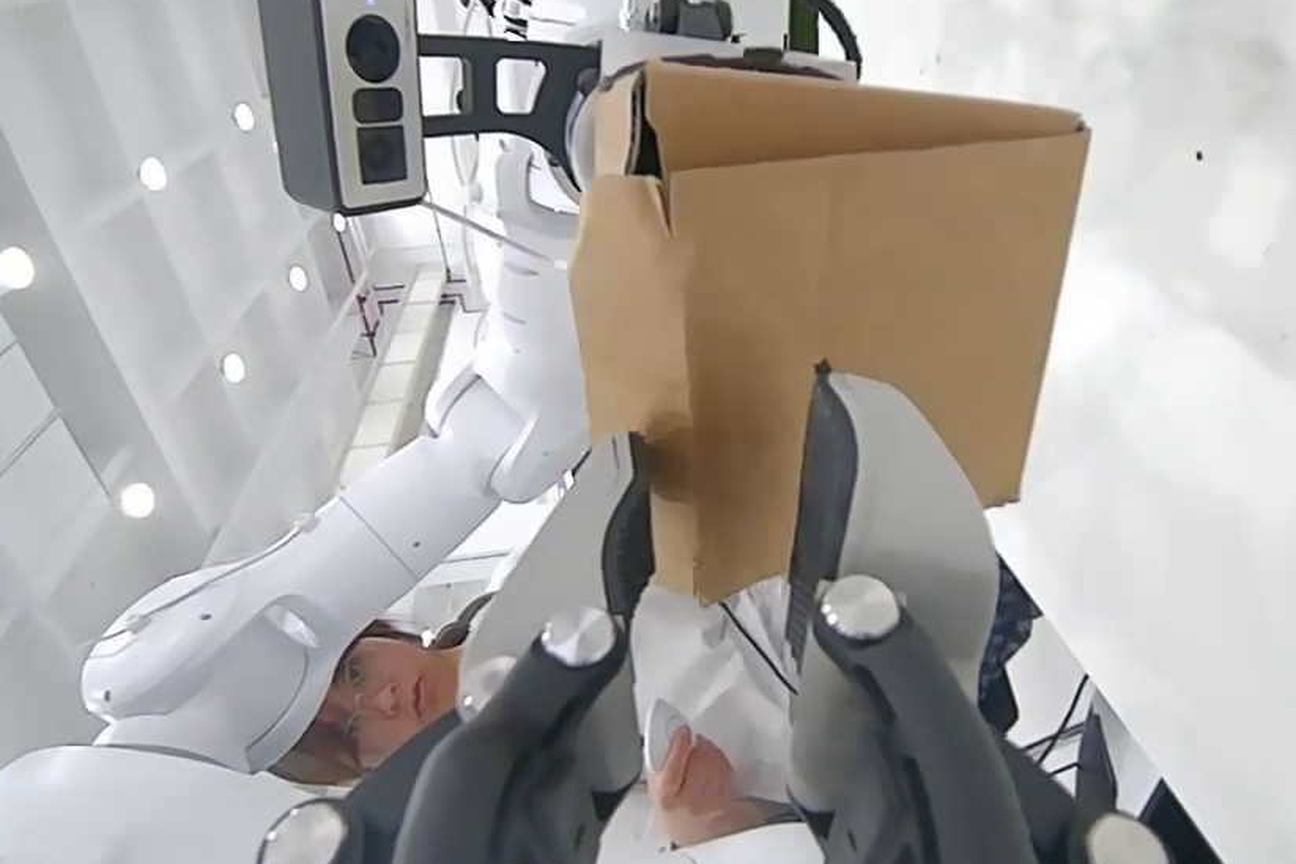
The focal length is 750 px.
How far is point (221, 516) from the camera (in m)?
4.96
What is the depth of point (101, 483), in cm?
412.8
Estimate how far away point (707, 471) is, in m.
0.14
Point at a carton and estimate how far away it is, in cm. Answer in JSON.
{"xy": [764, 228], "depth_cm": 12.4}
